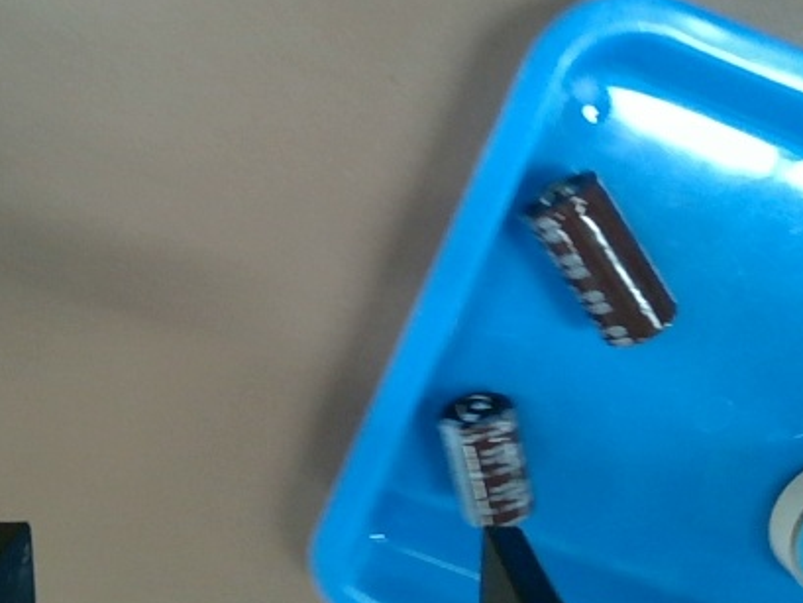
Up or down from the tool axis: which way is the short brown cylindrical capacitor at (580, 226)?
up

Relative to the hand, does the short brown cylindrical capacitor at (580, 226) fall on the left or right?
right

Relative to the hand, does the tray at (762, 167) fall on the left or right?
right

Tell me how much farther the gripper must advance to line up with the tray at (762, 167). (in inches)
5.0

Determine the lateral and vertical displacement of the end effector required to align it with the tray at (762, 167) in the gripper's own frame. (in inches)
7.2 to the right and 3.7 up

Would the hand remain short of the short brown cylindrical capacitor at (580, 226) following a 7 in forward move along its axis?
No.

